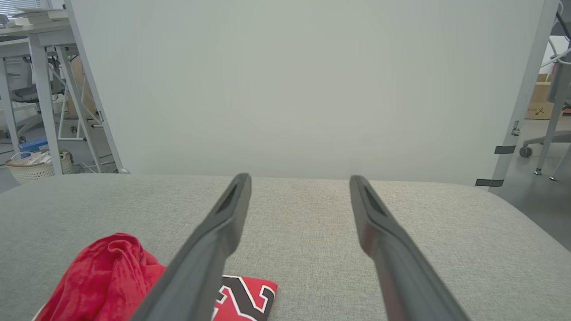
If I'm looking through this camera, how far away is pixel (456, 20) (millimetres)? Estimated at 520mm.
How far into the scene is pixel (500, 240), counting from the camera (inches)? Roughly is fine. Its depth is about 13in.
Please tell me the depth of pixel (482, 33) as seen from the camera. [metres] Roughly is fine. I'd say 0.52m.
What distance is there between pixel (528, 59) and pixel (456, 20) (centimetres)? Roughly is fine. Close to 18cm.
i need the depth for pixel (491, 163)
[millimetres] Roughly 618mm from the viewpoint.
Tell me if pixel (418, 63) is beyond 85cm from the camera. no
